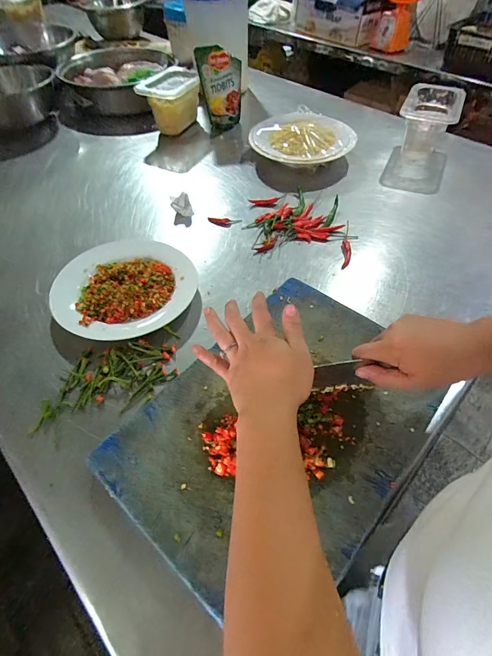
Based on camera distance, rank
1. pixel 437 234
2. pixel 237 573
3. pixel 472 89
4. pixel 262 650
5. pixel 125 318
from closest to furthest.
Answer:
pixel 262 650, pixel 237 573, pixel 125 318, pixel 437 234, pixel 472 89

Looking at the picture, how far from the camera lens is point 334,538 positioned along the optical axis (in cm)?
30.1

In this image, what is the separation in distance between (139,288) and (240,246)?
19.3cm

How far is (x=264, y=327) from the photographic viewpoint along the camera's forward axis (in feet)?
1.12

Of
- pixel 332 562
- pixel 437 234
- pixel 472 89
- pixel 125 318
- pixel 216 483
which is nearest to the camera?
pixel 332 562

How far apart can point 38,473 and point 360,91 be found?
7.408ft

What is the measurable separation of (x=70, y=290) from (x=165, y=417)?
247 millimetres

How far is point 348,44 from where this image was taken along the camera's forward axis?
1.60 metres

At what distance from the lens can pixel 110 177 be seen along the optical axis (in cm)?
72.5

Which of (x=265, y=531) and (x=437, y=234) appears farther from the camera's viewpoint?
(x=437, y=234)

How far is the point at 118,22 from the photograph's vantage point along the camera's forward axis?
49.53 inches

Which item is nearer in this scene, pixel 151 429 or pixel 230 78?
pixel 151 429

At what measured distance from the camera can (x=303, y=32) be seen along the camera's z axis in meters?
1.75

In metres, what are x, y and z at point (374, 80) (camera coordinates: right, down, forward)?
(0.674, -1.296, 1.801)

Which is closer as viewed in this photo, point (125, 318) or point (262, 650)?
point (262, 650)

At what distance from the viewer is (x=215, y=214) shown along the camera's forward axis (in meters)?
0.64

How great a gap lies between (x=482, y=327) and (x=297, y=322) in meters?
0.16

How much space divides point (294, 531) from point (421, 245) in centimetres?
52.2

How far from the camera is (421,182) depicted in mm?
700

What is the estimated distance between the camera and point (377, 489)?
12.88 inches

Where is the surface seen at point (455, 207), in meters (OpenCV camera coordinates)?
(0.395, -0.228, 0.648)

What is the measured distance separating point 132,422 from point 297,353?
192 mm

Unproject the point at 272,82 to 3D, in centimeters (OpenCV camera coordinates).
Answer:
(8.4, -77.2, 107.9)
